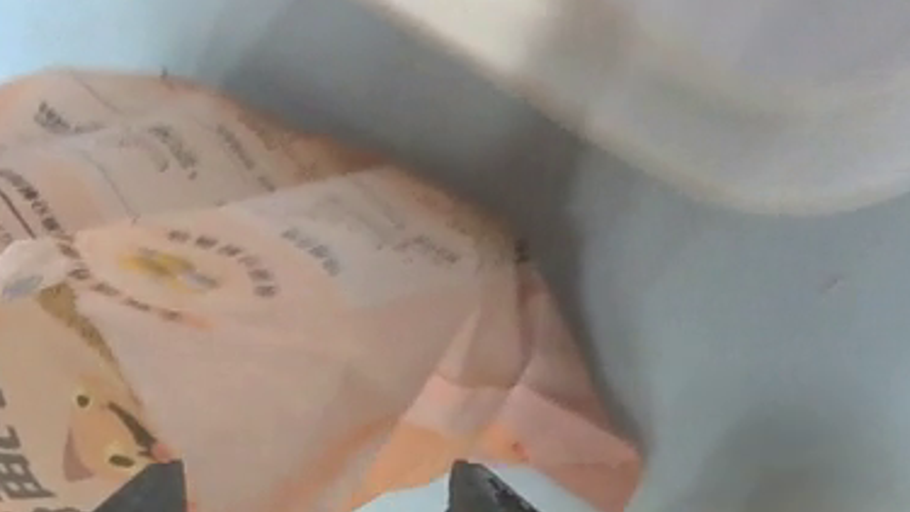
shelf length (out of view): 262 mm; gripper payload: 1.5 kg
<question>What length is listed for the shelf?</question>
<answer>262 mm</answer>
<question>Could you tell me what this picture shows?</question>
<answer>A blurry close-up of a crumpled orange-pink package with printed text and a cartoon face, lying on a pale blue-grey surface near a whitish rounded object, with dark gripper tips at the bottom edge.</answer>
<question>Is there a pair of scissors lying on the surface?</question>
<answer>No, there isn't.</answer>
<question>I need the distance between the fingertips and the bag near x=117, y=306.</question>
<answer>68mm</answer>
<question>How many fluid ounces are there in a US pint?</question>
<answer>16 fluid ounces</answer>
